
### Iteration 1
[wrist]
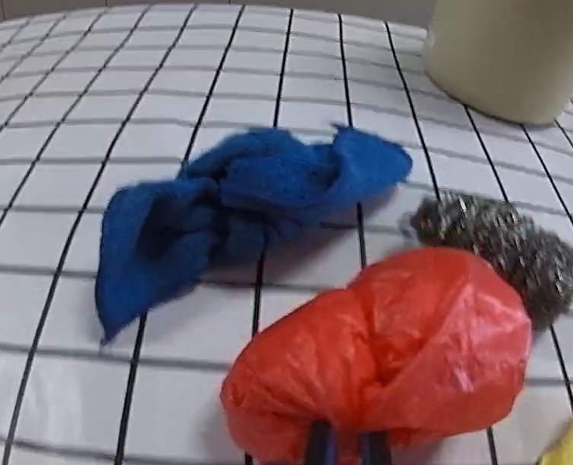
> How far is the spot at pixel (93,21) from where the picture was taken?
approximately 38.7 cm
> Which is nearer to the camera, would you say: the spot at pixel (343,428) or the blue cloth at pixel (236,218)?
the spot at pixel (343,428)
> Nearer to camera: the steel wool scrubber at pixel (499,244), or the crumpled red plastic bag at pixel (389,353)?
the crumpled red plastic bag
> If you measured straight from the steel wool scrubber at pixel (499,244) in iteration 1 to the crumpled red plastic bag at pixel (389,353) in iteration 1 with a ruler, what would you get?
approximately 9.0 cm
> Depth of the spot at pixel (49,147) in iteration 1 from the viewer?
approximately 24.9 cm

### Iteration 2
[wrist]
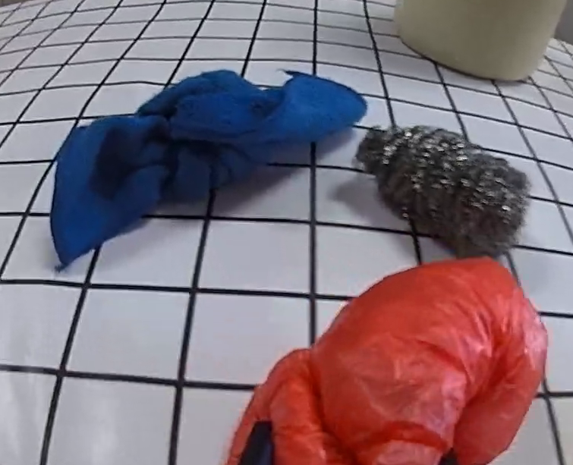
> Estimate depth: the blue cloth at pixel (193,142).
approximately 18.7 cm
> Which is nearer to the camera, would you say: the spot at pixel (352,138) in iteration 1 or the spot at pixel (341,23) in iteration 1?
the spot at pixel (352,138) in iteration 1
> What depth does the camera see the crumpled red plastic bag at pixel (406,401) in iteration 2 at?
approximately 8.6 cm
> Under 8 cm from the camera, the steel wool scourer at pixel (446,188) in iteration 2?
nope
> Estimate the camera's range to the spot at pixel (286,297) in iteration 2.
approximately 17.3 cm
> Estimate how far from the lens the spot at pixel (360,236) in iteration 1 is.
approximately 21.4 cm
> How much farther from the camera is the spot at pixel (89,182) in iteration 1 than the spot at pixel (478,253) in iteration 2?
4.5 cm
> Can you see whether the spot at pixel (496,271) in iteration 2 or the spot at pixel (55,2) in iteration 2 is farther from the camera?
the spot at pixel (55,2) in iteration 2
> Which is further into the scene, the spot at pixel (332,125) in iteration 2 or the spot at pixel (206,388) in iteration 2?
the spot at pixel (332,125) in iteration 2
